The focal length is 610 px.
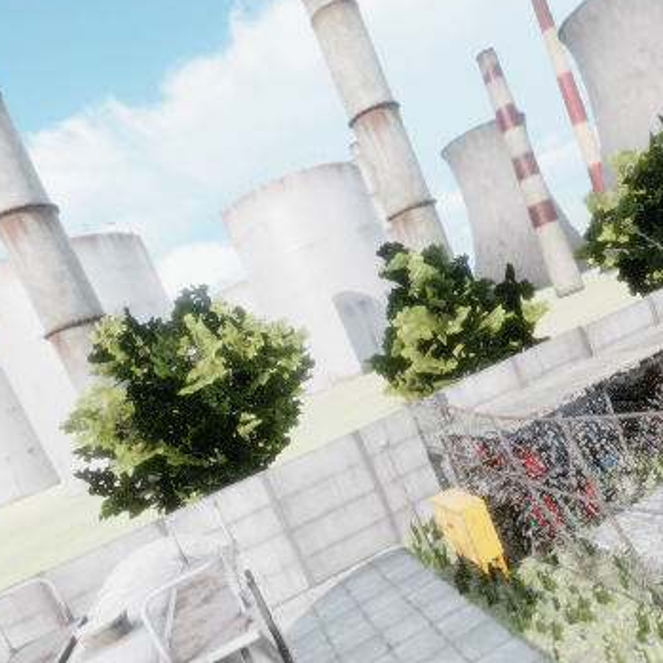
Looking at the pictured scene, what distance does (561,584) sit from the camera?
11.3 meters

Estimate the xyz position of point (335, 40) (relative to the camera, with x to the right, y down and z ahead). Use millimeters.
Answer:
(1157, -29703, 68285)

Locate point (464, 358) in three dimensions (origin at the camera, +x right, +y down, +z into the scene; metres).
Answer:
(4.64, 0.97, 20.43)

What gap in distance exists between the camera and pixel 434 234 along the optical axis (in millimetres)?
67346

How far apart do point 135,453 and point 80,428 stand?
1.80m

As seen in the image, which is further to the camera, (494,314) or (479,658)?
(494,314)

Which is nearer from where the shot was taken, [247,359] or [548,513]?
[548,513]

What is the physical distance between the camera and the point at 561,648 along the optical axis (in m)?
9.11

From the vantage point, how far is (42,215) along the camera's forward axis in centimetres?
6203

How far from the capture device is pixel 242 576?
7563 mm

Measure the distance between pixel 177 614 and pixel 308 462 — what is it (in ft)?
34.3

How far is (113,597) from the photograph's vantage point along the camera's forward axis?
9239mm

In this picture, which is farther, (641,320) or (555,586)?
(641,320)

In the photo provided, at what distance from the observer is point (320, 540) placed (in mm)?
17532

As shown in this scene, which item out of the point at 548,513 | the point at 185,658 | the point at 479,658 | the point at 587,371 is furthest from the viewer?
the point at 587,371

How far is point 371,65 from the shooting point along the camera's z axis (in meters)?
68.1

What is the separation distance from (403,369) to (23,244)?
164 ft

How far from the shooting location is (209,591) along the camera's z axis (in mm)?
7590

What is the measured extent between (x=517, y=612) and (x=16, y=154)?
6339cm

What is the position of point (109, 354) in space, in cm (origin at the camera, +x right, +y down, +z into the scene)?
(-708, 93, 2164)

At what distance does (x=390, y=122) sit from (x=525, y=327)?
5239 centimetres

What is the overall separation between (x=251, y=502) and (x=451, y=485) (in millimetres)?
5747

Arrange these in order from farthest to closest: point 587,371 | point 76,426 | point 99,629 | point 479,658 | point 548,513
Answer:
point 76,426 → point 587,371 → point 548,513 → point 479,658 → point 99,629
